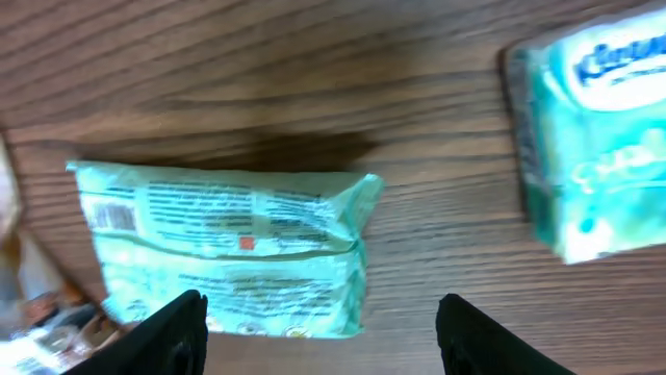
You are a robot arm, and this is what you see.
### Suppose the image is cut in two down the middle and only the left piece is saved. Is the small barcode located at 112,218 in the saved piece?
Yes

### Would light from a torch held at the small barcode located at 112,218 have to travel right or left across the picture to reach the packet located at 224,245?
Right

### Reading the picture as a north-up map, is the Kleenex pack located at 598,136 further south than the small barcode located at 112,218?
No

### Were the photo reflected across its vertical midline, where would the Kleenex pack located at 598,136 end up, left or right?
Left

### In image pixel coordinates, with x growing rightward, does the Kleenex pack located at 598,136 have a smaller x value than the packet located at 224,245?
No

